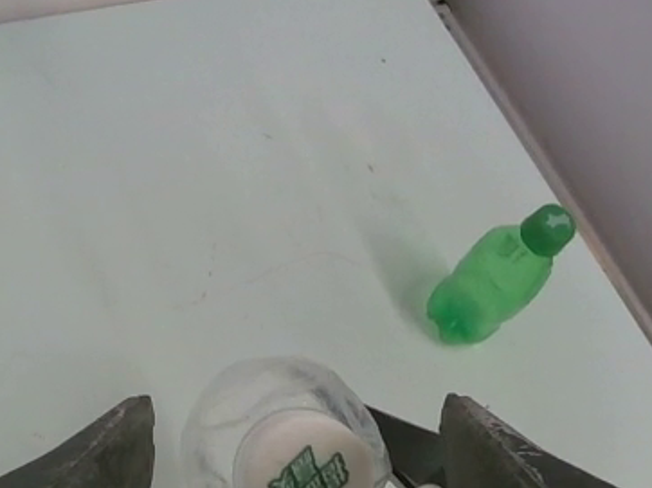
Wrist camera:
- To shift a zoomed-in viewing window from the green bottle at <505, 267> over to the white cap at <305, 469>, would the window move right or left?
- left
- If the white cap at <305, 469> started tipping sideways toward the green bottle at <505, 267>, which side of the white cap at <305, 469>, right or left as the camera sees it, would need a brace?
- right
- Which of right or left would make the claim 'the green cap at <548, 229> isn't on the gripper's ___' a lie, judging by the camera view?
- right
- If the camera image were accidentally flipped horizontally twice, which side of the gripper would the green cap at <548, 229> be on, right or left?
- right
